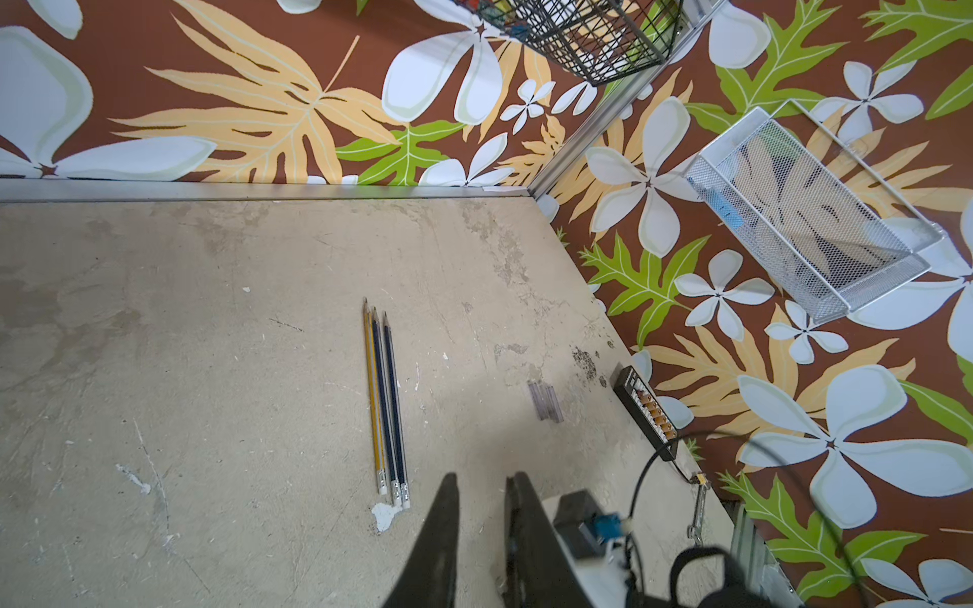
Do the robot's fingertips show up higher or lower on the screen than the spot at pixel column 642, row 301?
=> lower
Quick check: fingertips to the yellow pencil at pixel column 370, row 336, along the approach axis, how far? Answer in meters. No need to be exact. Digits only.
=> 0.25
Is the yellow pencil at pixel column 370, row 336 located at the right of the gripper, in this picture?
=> no
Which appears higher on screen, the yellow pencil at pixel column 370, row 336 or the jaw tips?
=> the yellow pencil at pixel column 370, row 336
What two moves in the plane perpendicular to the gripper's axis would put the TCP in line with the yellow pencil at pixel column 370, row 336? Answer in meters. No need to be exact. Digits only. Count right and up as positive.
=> [-0.12, -0.11]
